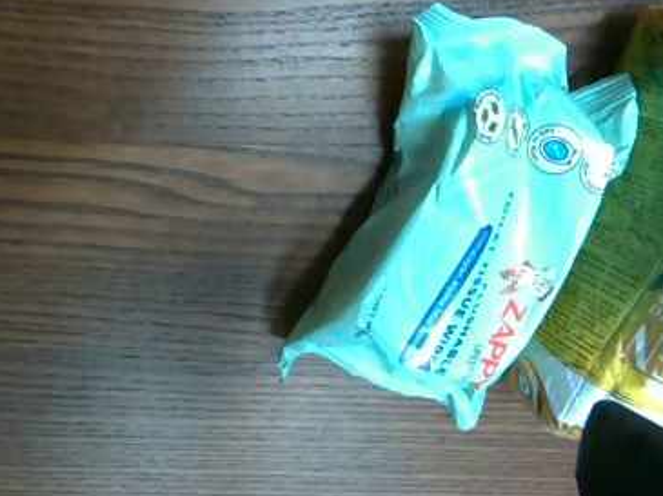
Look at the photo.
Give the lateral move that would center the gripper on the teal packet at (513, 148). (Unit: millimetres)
That's 70mm right.

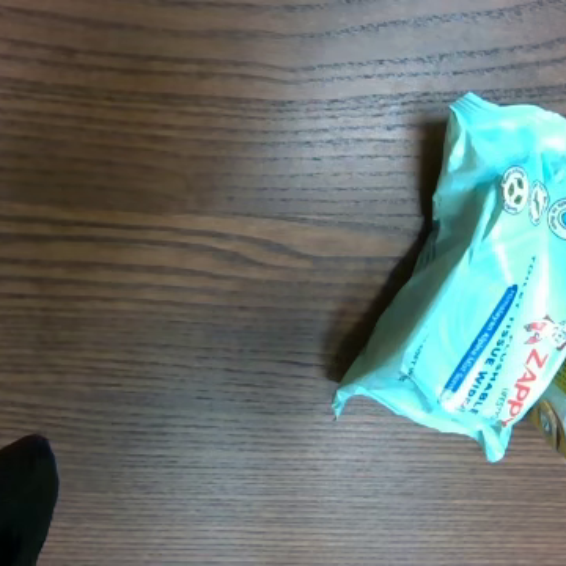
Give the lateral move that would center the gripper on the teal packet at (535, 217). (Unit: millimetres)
That's 70mm right.

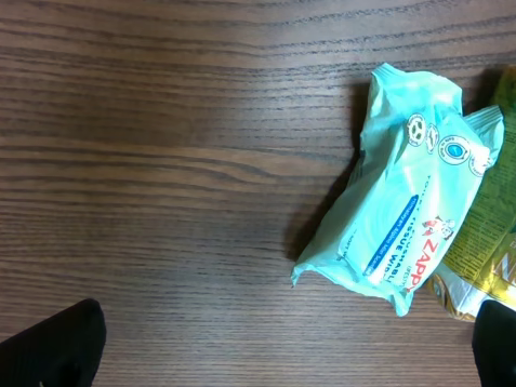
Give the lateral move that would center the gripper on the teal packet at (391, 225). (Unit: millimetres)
That's 54mm right.

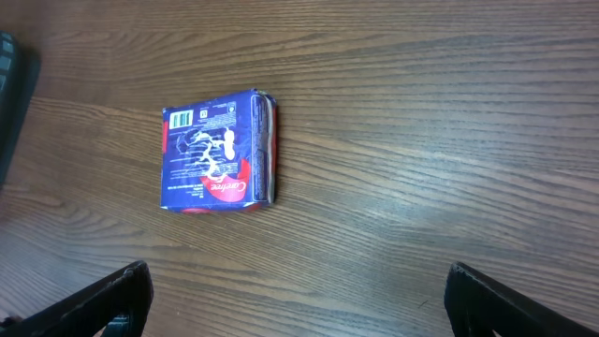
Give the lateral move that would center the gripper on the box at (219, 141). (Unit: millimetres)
That's 81mm left.

